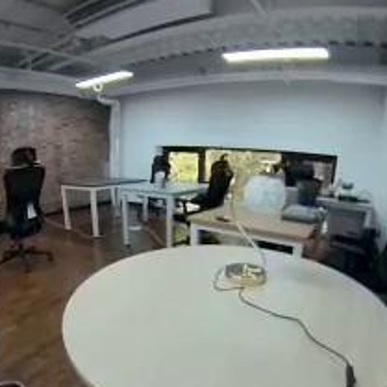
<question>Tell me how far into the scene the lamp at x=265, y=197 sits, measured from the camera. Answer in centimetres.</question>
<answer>77 centimetres.</answer>
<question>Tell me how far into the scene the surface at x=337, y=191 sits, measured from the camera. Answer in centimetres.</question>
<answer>308 centimetres.</answer>
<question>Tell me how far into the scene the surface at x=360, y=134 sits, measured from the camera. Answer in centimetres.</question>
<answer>347 centimetres.</answer>
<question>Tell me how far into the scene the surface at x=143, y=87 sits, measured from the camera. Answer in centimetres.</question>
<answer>480 centimetres.</answer>
